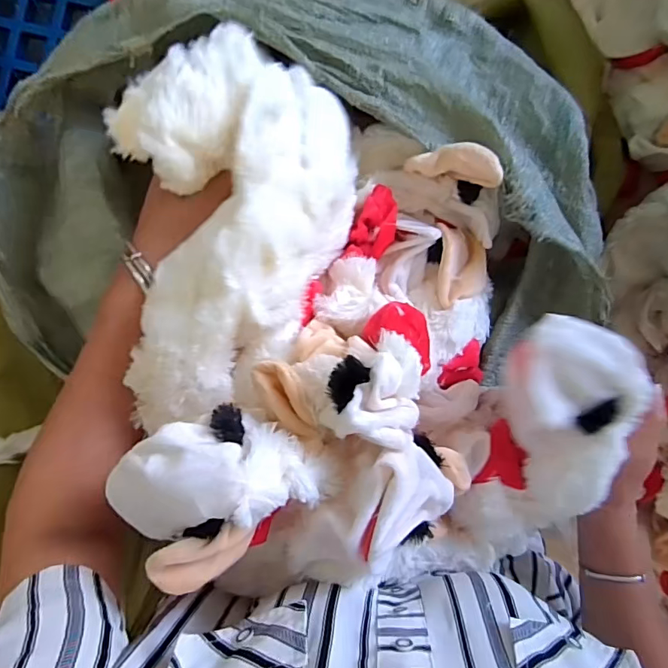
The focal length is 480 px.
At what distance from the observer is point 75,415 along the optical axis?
14.99 inches

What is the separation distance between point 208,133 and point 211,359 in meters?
0.15

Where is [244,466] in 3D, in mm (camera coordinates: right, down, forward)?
(-53, 81, 291)

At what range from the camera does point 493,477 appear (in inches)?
15.03

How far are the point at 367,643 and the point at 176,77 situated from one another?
0.39 meters

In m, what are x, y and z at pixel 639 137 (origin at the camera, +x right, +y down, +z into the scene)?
(0.456, -0.289, 0.700)

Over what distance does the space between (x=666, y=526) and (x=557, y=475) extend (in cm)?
57.6

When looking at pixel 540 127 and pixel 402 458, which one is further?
pixel 540 127

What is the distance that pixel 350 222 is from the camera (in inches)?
17.13

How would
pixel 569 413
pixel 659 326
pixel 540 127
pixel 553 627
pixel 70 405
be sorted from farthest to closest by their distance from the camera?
pixel 659 326 > pixel 540 127 > pixel 70 405 > pixel 569 413 > pixel 553 627

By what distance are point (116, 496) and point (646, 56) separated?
0.88 meters

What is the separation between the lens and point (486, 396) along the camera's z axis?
1.504 ft

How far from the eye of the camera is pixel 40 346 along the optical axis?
19.17 inches

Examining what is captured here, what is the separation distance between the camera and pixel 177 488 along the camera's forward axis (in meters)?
0.29

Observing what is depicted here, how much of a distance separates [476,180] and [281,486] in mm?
310

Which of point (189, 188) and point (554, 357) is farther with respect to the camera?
point (189, 188)

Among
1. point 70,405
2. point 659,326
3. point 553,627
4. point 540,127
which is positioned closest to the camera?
point 553,627

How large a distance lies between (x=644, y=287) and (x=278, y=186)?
2.025ft

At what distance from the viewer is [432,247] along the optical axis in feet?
1.48

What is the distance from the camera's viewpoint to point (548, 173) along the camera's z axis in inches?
19.08

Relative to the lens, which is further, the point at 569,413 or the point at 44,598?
the point at 569,413

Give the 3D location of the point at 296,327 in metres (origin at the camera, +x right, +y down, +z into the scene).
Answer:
(-0.027, -0.003, 0.385)

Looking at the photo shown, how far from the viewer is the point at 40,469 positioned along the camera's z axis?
1.234 feet
